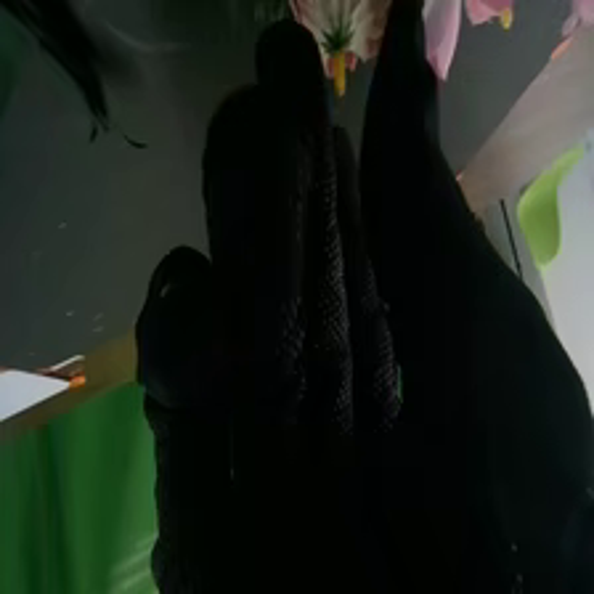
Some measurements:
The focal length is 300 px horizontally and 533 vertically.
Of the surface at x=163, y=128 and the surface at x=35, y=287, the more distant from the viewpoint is the surface at x=35, y=287.
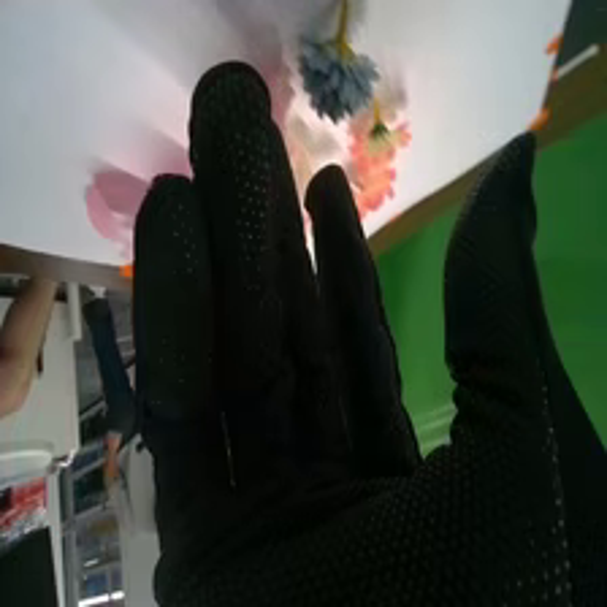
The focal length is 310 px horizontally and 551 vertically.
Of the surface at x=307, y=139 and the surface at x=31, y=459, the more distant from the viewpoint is the surface at x=31, y=459.
